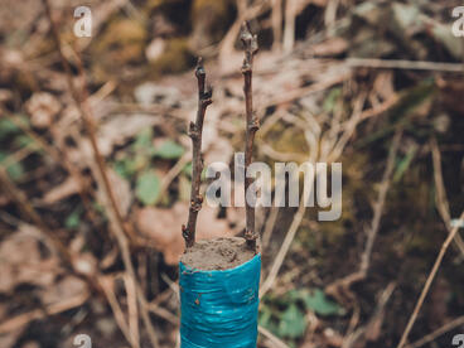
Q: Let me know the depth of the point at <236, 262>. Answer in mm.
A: 279 millimetres
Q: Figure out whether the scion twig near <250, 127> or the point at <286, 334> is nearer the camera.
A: the scion twig near <250, 127>
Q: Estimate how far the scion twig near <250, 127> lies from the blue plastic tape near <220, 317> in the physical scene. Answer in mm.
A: 98 millimetres
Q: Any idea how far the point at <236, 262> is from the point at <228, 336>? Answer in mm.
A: 39 millimetres
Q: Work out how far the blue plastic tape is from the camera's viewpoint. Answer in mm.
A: 278 millimetres
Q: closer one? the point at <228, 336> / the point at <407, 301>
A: the point at <228, 336>
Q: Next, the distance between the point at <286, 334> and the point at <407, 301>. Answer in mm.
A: 96 millimetres
